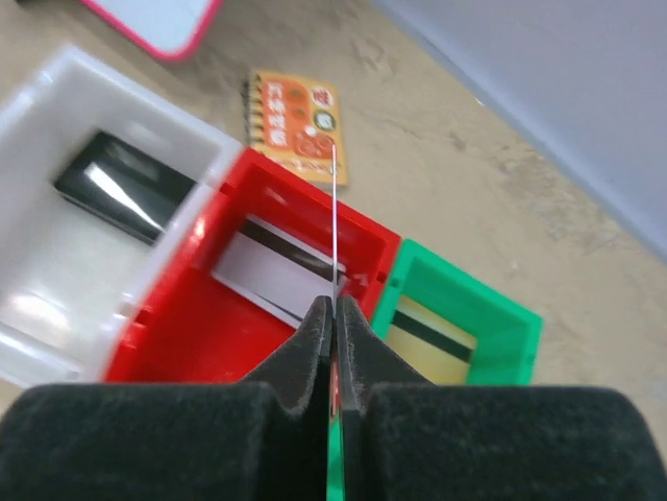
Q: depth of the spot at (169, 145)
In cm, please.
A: In camera coordinates, the spot at (169, 145) has a depth of 30.8 cm.
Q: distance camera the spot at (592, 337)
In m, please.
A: The distance from the camera to the spot at (592, 337) is 0.437 m.
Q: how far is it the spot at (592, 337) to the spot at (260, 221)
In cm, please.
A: In the real scene, the spot at (592, 337) and the spot at (260, 221) are separated by 34.1 cm, point to point.
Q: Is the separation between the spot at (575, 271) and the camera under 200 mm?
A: No.
